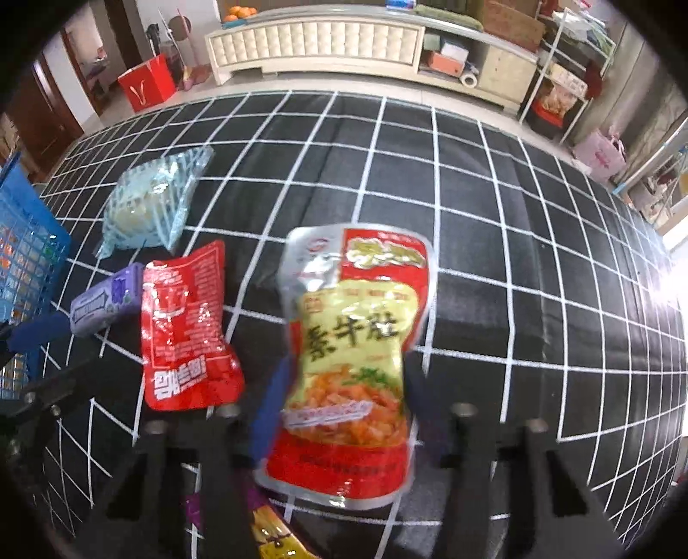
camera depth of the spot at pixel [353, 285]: 12 cm
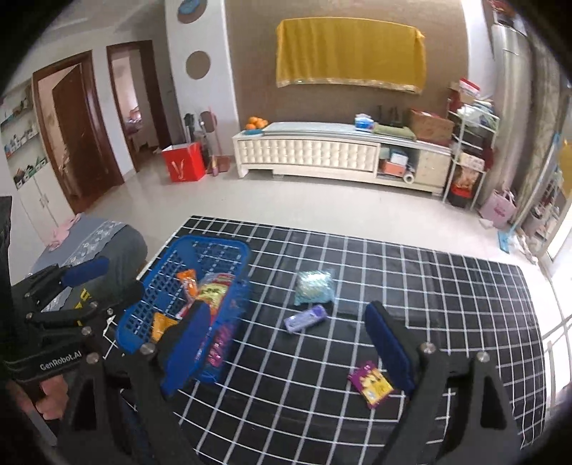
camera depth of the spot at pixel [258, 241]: 58 cm
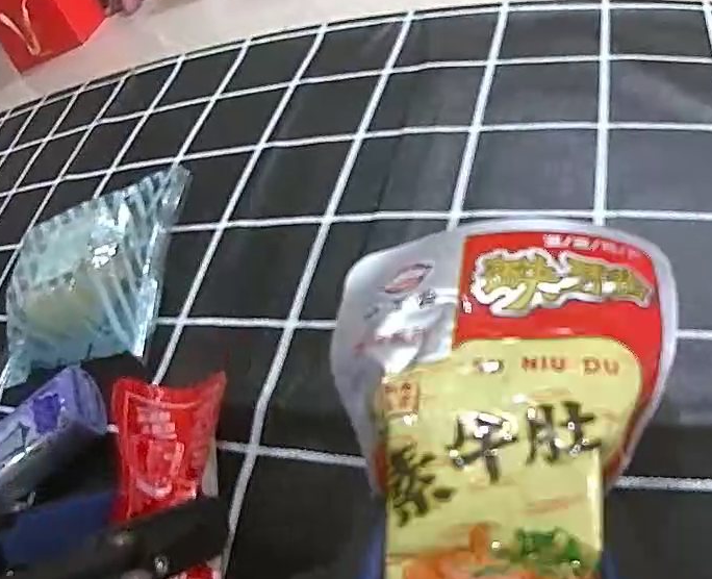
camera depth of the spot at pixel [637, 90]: 24 cm
